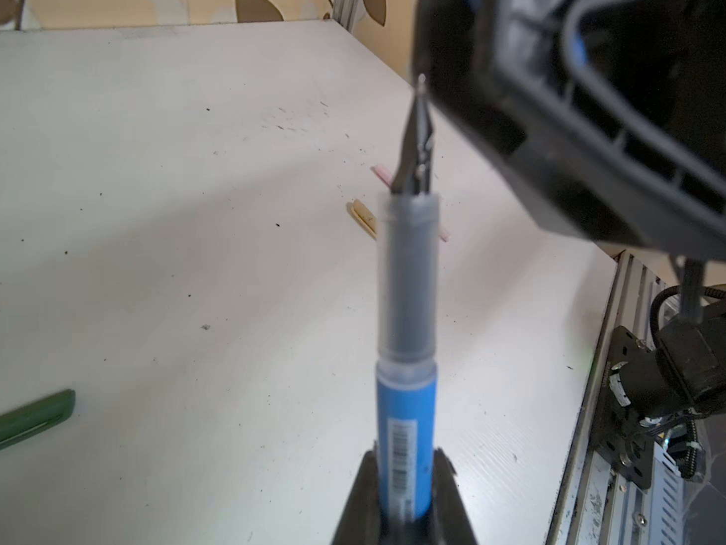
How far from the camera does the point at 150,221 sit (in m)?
0.33

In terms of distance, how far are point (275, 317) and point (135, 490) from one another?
13.7 cm

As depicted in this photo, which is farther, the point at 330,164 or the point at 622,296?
the point at 622,296

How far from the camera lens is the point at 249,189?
380 mm

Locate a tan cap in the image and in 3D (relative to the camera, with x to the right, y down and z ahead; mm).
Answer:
(365, 218), at (5, -59, 398)

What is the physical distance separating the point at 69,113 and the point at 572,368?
0.59m

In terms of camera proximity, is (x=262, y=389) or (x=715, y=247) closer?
(x=715, y=247)

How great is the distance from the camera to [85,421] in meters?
0.23

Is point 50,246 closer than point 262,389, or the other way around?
point 262,389

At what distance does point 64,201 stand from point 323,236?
0.703ft

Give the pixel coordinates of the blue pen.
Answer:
[406, 422]

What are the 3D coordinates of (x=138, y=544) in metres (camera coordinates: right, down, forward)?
(-0.127, 0.146, 0.206)

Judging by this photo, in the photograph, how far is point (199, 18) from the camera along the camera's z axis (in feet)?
1.81

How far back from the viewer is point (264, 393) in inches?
10.57

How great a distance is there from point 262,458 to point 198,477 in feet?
0.13

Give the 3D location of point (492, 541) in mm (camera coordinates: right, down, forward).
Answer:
(103, 200, 249)

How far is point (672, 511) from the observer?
0.30 meters

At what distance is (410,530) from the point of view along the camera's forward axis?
0.07 meters

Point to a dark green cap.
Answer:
(1, 432)

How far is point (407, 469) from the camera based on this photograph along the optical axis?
64mm
